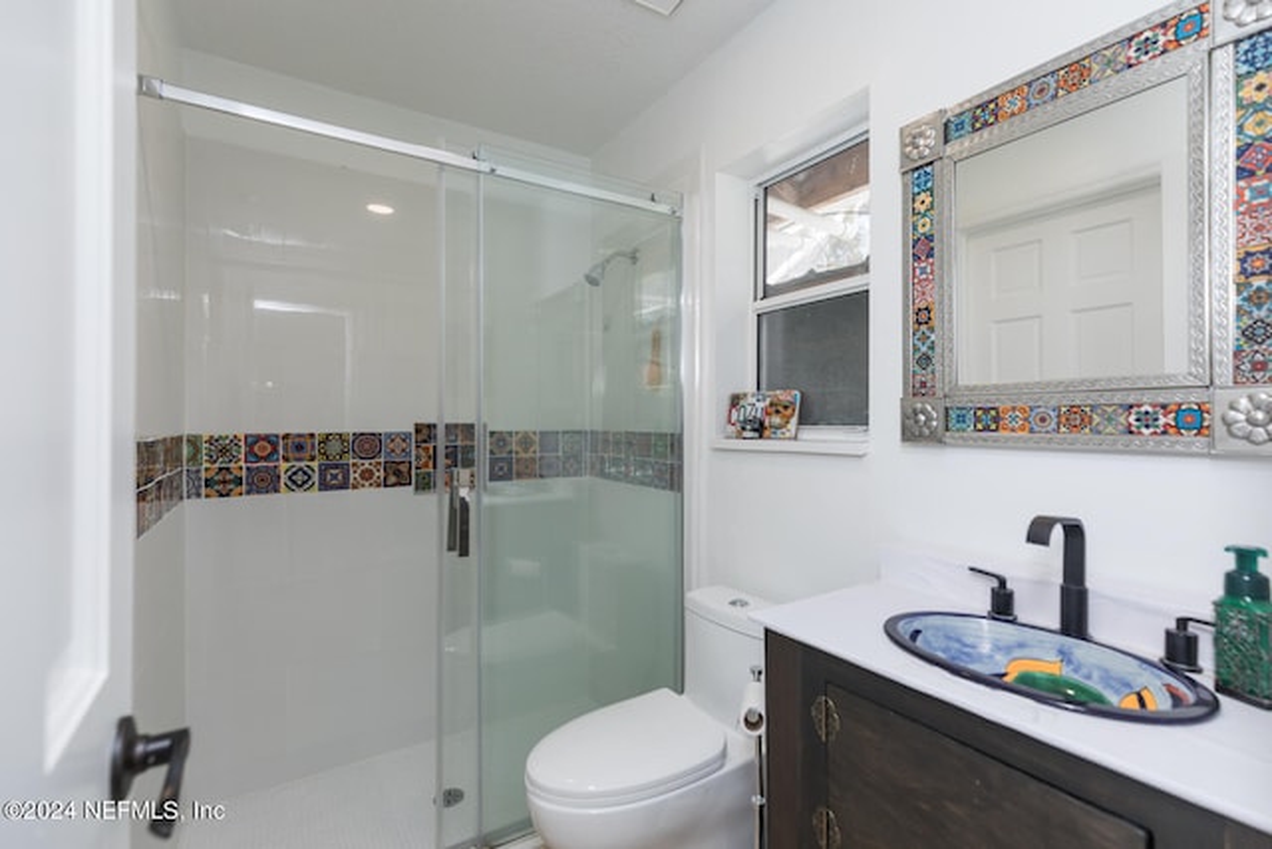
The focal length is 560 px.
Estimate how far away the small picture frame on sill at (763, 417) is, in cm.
178.2
